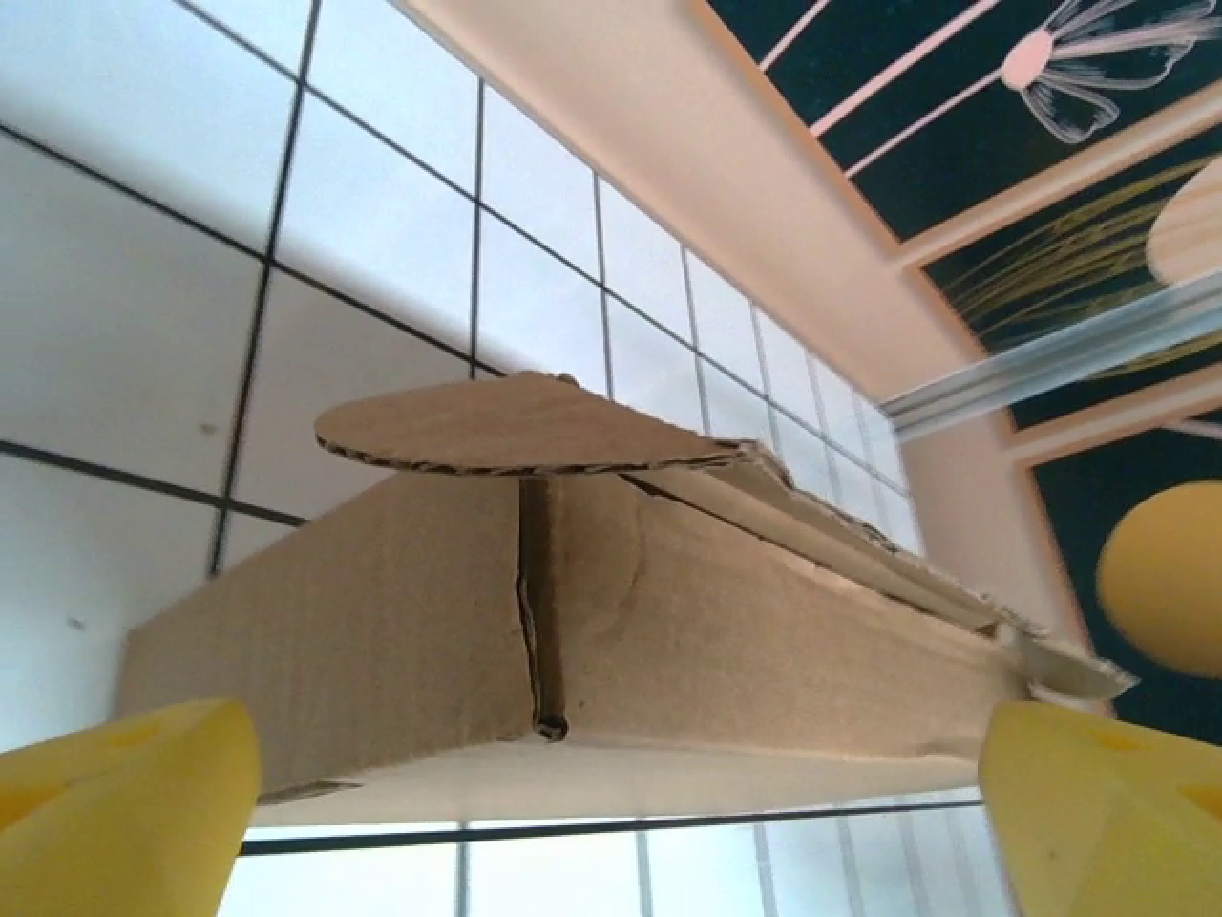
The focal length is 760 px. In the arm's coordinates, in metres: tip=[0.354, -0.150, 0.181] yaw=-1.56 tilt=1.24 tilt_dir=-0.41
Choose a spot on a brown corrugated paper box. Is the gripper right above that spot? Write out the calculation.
Brown corrugated paper box: at (587, 612)
Going straight down, the gripper lands at: (522, 757)
Offset right in the picture ≈ 0.005 m
Offset up in the picture ≈ 0.021 m
Picture right, in the arm's axes = (cos(yaw), sin(yaw)) = (cos(-1.56), sin(-1.56)) = (0.011, -1.000)
Picture up, in the arm's axes = (-sin(yaw), cos(yaw)) = (1.000, 0.011)
Move = offset right × picture right + offset up × picture up = 0.005 × (0.011, -1.000) + 0.021 × (1.000, 0.011) = (0.021, -0.005) m
Goal = tip + move = (0.354, -0.150) + (0.021, -0.005) = (0.375, -0.155) m
Length of the move = √(0.021² + (-0.005)²) = 0.022 m
Lined up (within 0.02 m)? 0.022 ≥ 0.02, so no
